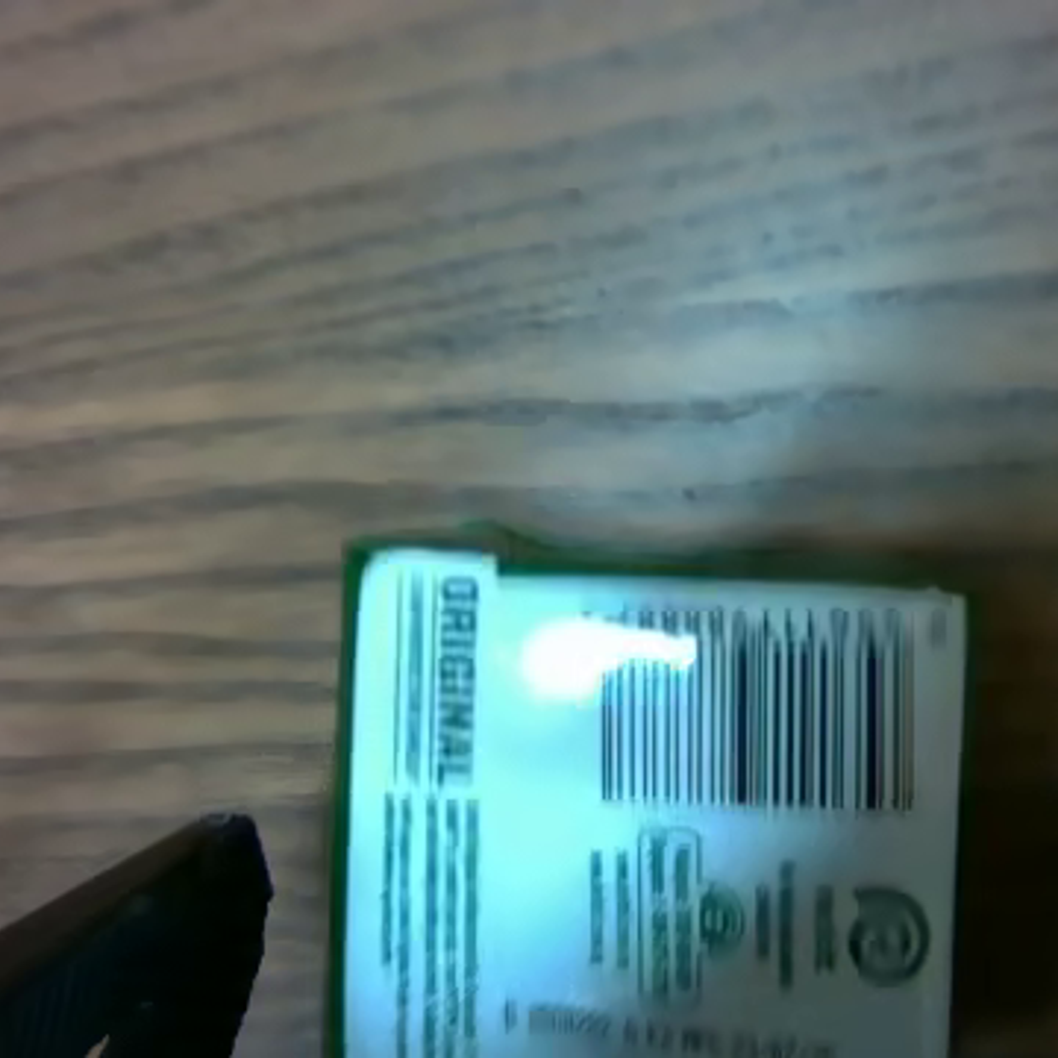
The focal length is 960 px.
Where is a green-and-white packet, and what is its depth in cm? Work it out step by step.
Location: (648, 824)
Opposite edges: (338, 796), (958, 819)
Span in the image = √((958 - 338)² + (819 - 796)²) = 620 px
Physical span ≈ 5.1 cm
Distance from the camera = focal length × physical span / span in the image = 960 × 5.1 / 620 = 7.9 cm
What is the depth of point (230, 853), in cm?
9.1
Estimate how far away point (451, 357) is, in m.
0.11
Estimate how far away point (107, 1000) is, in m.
0.07
